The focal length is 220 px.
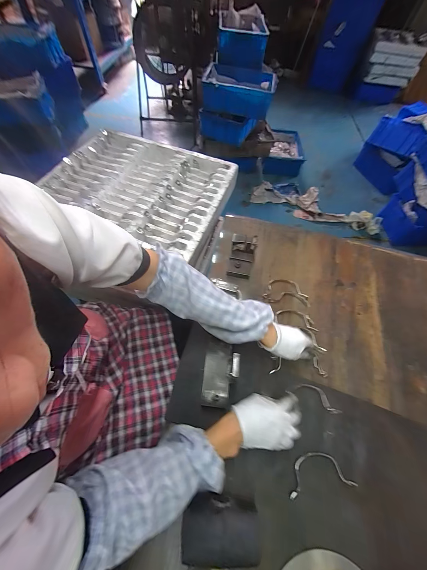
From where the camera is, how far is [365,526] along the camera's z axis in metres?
0.372

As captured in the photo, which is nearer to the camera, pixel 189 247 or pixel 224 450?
pixel 224 450

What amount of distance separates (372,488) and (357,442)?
0.068 metres

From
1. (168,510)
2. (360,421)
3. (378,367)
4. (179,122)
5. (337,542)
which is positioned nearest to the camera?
(168,510)

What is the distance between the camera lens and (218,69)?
1.570 m

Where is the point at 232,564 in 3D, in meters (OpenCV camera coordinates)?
(0.027, 0.393, 0.311)

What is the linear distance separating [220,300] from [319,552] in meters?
0.442

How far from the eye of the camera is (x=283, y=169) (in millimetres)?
1886

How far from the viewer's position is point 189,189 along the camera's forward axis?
2.424 ft

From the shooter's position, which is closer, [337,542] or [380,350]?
[337,542]

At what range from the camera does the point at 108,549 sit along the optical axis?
0.266 meters

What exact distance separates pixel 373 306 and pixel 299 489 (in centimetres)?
45.3

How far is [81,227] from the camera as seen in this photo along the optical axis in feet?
0.920

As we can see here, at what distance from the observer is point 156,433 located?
0.468 m

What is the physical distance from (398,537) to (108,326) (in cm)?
68.3

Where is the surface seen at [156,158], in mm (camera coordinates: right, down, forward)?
(-208, -463, 811)

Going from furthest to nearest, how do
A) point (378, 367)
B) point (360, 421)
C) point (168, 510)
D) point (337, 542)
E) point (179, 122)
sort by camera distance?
1. point (179, 122)
2. point (378, 367)
3. point (360, 421)
4. point (337, 542)
5. point (168, 510)

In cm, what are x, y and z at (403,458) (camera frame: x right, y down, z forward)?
(36.6, 33.4, 42.5)

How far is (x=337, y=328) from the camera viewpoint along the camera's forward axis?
554 mm

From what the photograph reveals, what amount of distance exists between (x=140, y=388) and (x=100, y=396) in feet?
0.268

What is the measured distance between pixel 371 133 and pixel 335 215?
922 mm

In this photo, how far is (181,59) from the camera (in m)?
1.954

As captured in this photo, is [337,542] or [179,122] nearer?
[337,542]
